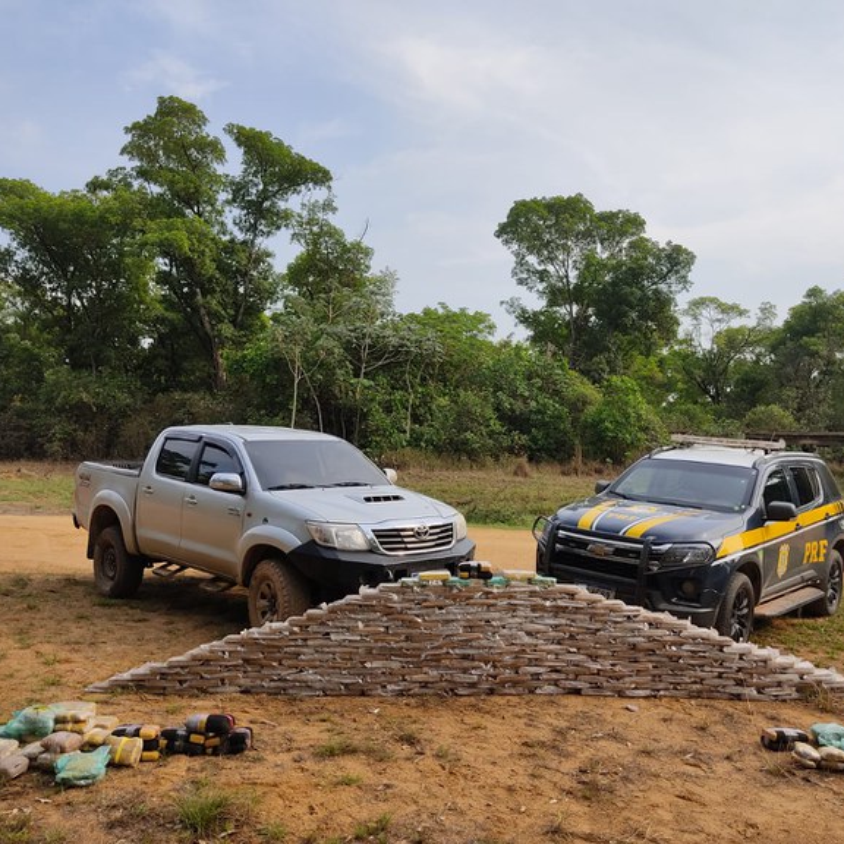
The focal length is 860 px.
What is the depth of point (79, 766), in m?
4.375
